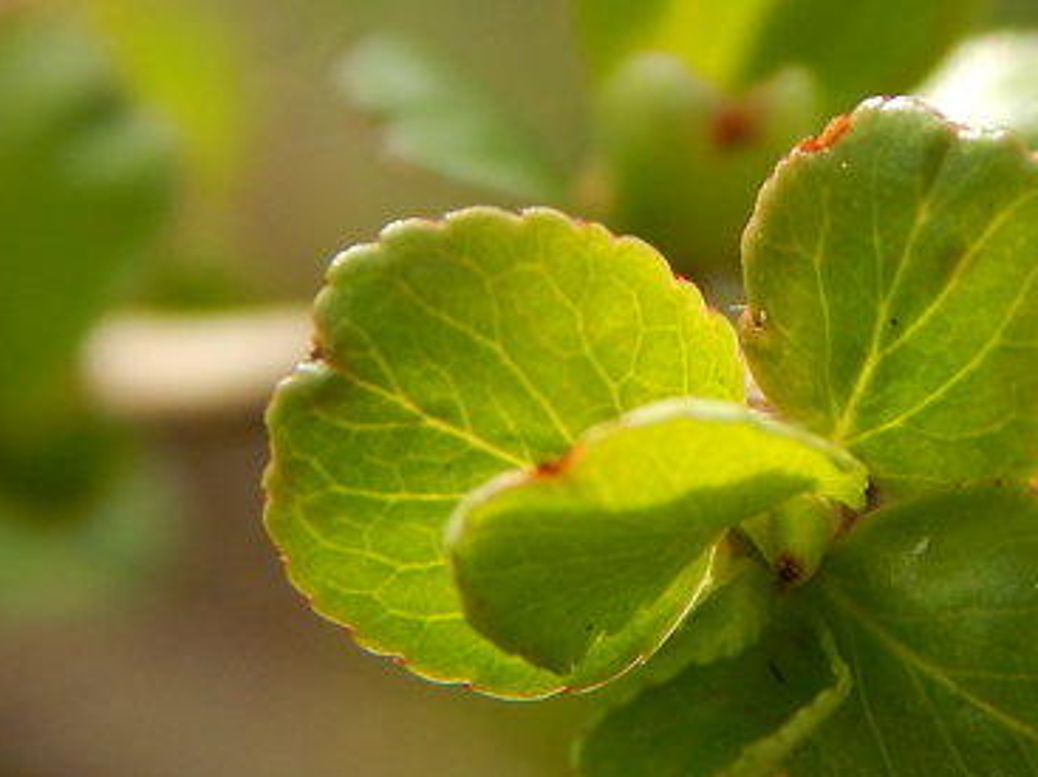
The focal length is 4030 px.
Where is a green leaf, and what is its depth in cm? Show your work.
Location: (465, 408)
Edge pixels: (309, 594), (612, 233)
Size in the image = sqrt((612 - 309)**2 + (594 - 233)**2) = 471 px
Physical size ~ 1.1 cm
Distance = focal length * physical size / size in the image = 4030 * 1.1 / 471 = 9.4 cm
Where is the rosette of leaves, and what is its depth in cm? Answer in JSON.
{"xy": [756, 507], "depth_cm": 9.7}
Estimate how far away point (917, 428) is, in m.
0.099
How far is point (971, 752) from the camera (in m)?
0.099
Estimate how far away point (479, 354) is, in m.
0.098
